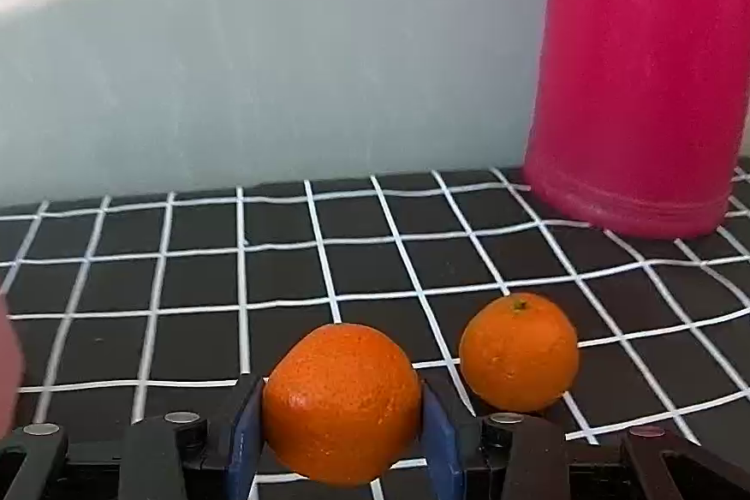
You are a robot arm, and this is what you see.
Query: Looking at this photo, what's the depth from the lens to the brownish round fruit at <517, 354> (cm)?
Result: 20.1 cm
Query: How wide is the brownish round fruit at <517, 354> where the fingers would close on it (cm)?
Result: 4.0 cm
